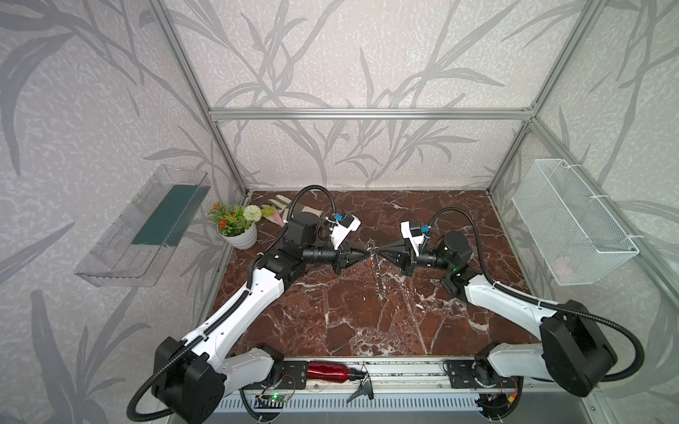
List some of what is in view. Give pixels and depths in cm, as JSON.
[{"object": "white ribbed plant pot", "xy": [246, 240], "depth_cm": 97.8}, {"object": "artificial green plant with flowers", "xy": [233, 220], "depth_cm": 88.4}]
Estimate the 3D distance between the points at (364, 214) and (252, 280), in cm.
70.5
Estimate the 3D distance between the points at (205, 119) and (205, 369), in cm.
88.3
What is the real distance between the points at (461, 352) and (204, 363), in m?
0.718
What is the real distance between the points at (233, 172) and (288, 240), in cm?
73.6
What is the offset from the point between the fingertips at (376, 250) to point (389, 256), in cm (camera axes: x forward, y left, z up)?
0.4, -3.8, -1.7
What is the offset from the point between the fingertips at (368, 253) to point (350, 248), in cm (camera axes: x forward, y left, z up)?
-4.6, 4.7, 2.0
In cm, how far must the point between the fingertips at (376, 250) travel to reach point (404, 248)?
7.8
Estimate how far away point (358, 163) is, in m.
1.176
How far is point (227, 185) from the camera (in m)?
1.156
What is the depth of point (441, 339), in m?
0.821
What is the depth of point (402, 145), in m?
1.114
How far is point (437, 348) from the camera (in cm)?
80.5
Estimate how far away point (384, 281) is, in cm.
94.6
